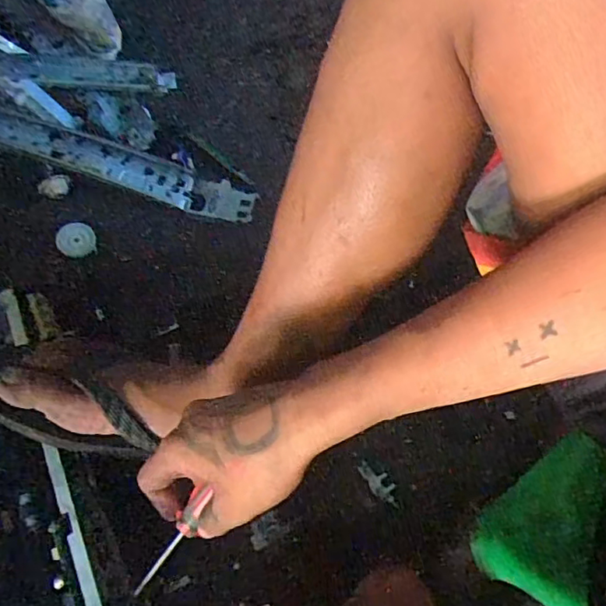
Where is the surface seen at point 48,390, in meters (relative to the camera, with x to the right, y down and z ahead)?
(-0.204, 0.070, 0.465)

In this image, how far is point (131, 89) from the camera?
2.643 feet

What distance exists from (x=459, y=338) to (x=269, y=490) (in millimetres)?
140

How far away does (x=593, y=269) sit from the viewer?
296 millimetres

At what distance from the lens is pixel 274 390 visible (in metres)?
0.347

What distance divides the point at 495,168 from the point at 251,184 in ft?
1.176

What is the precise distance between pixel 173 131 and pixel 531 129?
22.88 inches

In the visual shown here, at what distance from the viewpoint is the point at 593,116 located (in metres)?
0.322

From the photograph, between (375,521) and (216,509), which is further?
(375,521)

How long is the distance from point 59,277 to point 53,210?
10.0 centimetres

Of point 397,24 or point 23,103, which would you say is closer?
point 397,24

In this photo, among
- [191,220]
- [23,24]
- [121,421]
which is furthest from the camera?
[23,24]

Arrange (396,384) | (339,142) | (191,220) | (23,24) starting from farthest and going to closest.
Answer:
(23,24), (191,220), (339,142), (396,384)

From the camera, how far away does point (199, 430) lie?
35.5 centimetres

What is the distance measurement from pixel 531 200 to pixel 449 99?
0.087m

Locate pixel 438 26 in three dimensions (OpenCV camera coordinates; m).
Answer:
(0.076, -0.155, 0.325)

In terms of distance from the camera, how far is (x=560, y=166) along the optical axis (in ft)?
1.127

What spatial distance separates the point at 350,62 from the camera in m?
0.344

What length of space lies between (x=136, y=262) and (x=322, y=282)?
407mm

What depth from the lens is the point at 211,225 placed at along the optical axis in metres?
0.757

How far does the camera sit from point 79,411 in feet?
1.551

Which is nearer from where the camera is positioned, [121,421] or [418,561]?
[121,421]

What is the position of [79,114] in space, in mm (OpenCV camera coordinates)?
(-309, -260, 798)
